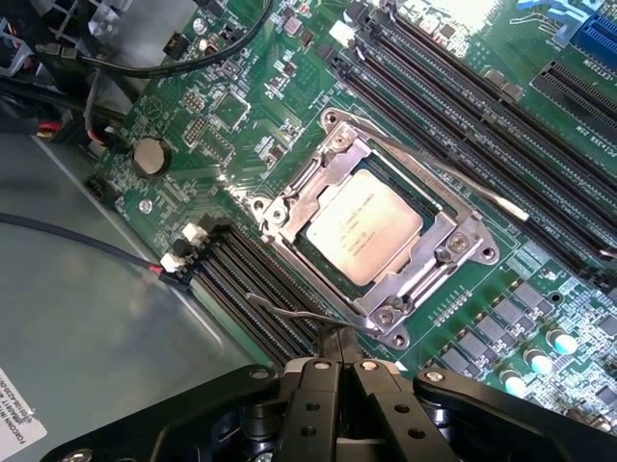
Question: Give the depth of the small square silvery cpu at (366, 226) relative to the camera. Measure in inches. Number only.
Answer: 6.7

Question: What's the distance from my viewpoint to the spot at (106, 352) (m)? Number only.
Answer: 0.146

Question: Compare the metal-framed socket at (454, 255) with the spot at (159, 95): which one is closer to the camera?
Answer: metal-framed socket at (454, 255)

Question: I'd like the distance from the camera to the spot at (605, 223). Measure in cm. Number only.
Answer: 14.7

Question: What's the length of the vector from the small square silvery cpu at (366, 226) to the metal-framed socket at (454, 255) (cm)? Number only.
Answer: 3.9

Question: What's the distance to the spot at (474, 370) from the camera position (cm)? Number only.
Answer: 16.6

